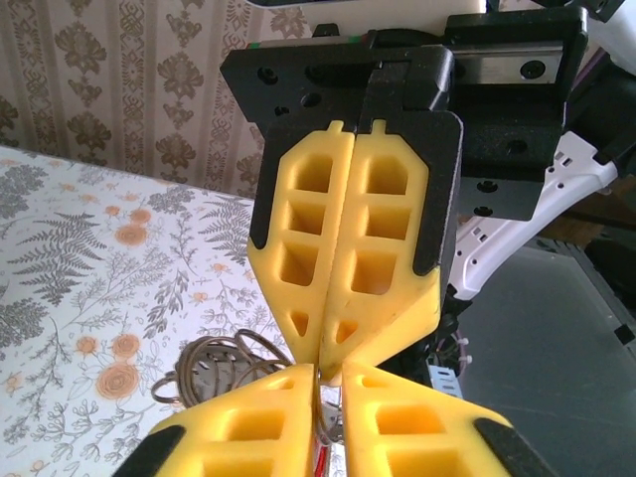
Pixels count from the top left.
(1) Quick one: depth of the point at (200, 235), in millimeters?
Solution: 581 mm.
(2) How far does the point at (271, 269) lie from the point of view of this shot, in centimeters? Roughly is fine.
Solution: 10 cm.
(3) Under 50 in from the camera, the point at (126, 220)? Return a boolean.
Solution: True
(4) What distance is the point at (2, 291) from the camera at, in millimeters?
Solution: 430 mm.
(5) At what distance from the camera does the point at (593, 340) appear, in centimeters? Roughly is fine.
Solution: 68 cm.
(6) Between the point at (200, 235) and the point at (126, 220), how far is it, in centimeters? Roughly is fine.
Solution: 11 cm.
